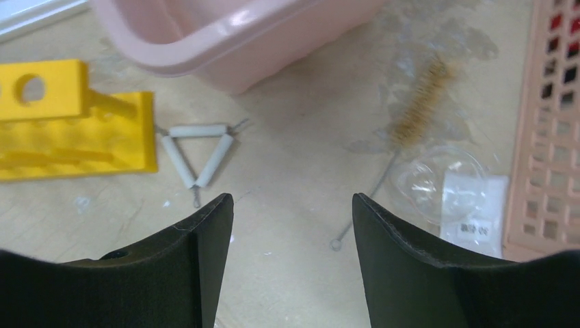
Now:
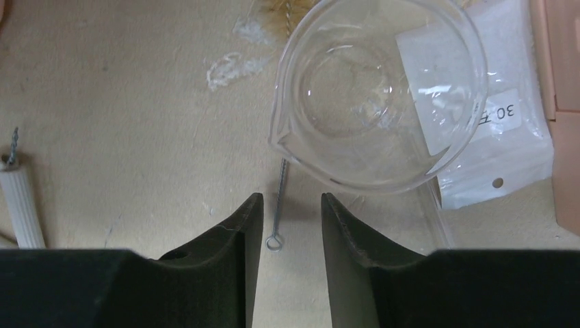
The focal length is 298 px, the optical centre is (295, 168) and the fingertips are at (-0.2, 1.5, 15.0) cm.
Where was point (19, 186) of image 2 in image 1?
[227, 144]
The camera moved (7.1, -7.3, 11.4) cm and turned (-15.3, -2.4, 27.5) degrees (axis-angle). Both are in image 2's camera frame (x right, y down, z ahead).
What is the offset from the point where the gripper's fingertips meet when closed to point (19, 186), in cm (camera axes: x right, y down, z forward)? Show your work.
Match in image 1: (227, 144)
Lens distortion: small
Corrected for the turn = (227, 144) rotated by (15.3, 2.4, -27.5) degrees = (214, 97)
Shift in x = 214 − 19 = 195 px
Pixels from centre = 214 − 295 = -81 px
Depth = (focal length × move right − pixels from centre × move ahead) / shift = (298 × 7.1 − (-81) × 11.4) / 195 = (2115.8 − (-923.4)) / 195 = 3039.2 / 195 = 15.6 cm
Right of the camera ≈ -14.7 cm
Down from the camera ≈ 1.0 cm
From the fingertips = (right, down, depth) − fingertips = (-14.7, 1.0, 15.6) − (-0.2, 1.5, 15.0) = (-14.5, -0.5, 0.6) cm
Between the fingers? no
